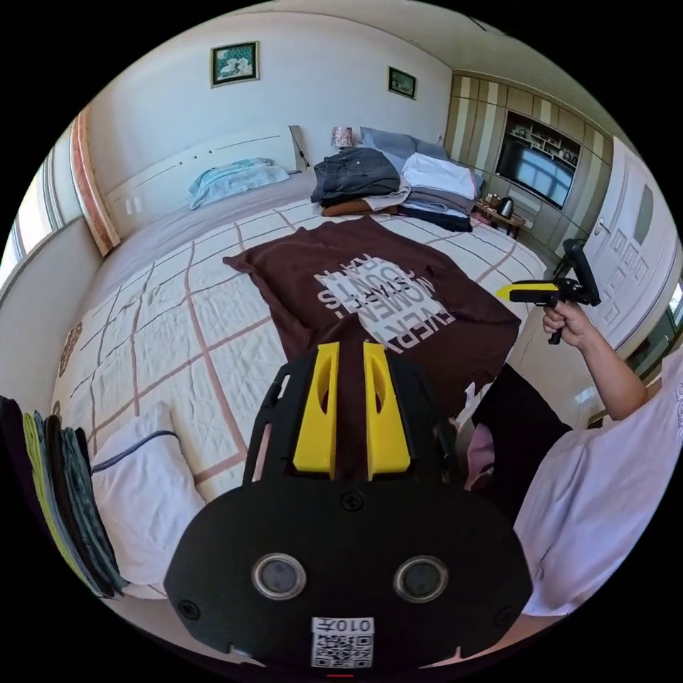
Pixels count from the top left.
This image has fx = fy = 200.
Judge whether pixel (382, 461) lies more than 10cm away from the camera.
no
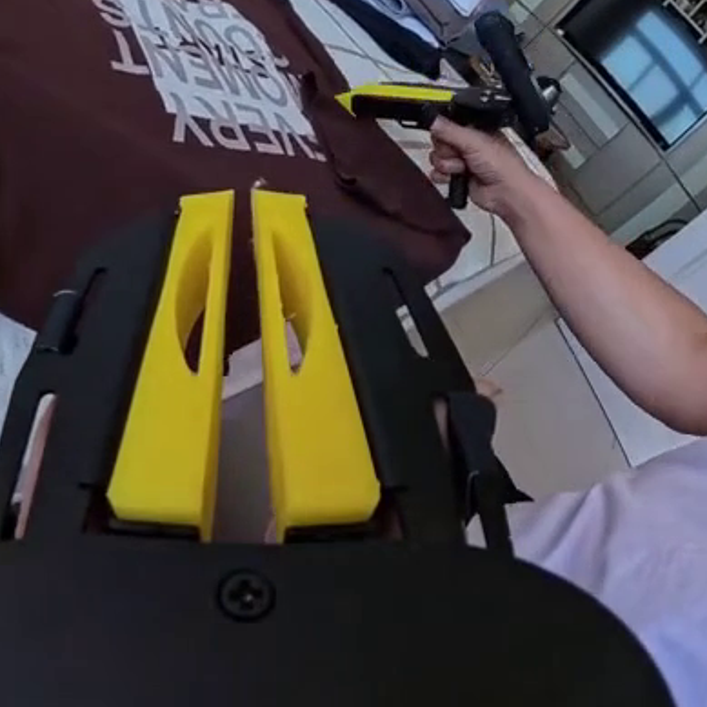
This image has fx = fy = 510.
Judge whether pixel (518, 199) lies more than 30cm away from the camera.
yes
